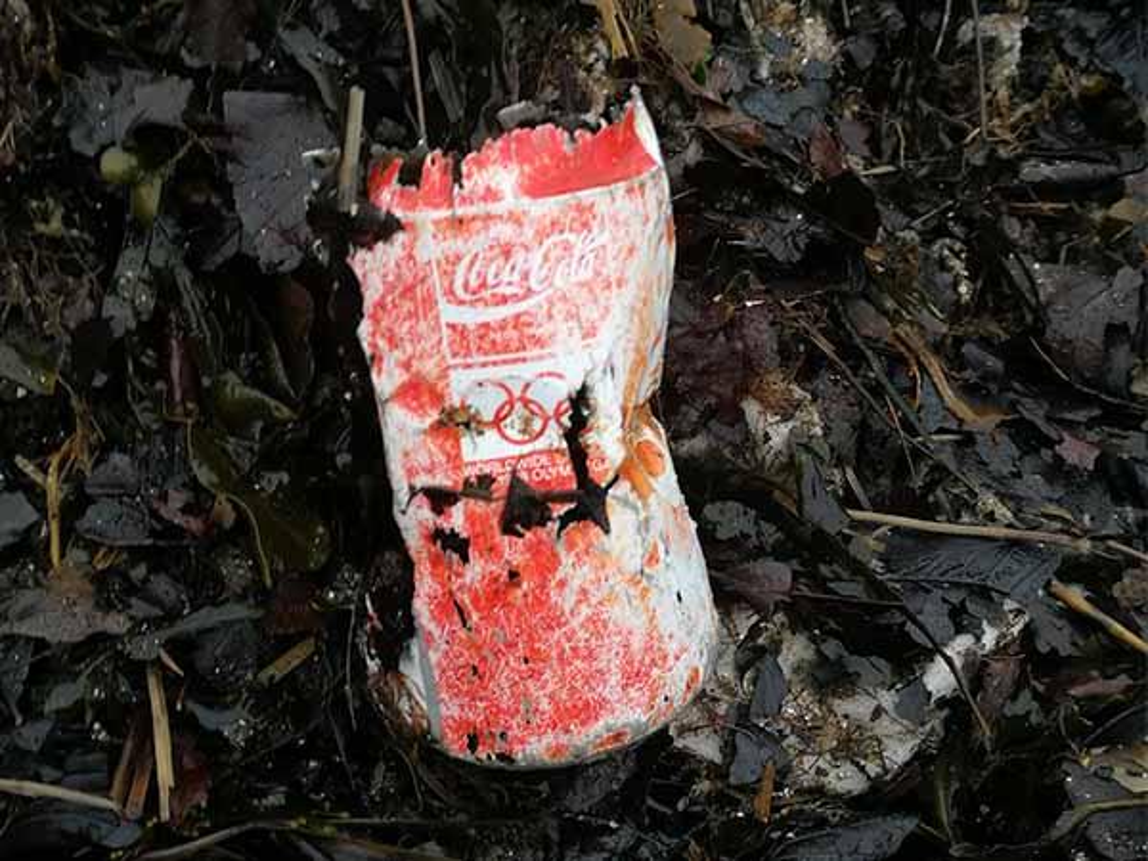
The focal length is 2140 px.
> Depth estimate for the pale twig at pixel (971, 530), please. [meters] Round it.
0.42 meters
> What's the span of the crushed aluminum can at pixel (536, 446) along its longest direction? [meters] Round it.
0.10 meters
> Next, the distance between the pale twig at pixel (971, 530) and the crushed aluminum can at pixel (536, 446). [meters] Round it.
0.11 meters
